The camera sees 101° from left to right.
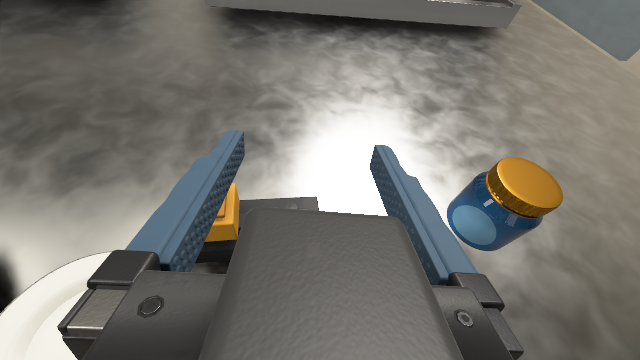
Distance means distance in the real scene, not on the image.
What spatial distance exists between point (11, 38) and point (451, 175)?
898 millimetres

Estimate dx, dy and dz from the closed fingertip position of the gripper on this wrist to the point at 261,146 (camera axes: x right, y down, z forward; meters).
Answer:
(-0.091, -0.037, 0.274)

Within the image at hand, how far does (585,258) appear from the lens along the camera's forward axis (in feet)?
1.27

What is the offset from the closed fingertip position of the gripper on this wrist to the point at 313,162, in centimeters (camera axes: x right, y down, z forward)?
(-0.4, -1.0, 26.7)

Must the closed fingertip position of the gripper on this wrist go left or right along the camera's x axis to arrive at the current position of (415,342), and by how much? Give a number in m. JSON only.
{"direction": "right", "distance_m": 0.018}

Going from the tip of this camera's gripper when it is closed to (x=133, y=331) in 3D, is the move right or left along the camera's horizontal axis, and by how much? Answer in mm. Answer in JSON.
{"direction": "left", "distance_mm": 28}

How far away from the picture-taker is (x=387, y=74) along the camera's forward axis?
62.6 centimetres

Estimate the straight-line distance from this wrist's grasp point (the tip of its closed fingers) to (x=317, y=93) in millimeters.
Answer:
413

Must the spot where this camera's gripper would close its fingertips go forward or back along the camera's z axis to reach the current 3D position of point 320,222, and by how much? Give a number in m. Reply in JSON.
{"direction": "back", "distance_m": 0.119}

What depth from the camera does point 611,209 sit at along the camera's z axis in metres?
0.45

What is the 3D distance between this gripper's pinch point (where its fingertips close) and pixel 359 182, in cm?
26.4

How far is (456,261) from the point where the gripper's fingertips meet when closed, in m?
0.11

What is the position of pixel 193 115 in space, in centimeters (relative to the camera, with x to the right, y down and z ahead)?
(-22.3, -11.4, 46.5)

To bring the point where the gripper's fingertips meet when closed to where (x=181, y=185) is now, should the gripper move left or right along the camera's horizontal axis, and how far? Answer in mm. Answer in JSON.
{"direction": "left", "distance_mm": 48}

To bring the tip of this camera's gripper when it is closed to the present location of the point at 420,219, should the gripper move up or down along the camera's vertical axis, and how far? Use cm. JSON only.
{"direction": "down", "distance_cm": 3.5}

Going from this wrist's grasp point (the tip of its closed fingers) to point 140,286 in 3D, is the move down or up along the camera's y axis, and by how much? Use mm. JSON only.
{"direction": "down", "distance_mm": 42}

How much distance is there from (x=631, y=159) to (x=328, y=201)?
0.65 meters

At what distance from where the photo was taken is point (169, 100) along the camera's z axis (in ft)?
1.58

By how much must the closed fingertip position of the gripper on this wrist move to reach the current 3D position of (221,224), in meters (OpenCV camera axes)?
(-0.092, 0.064, 0.096)

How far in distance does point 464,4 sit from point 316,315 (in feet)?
3.22
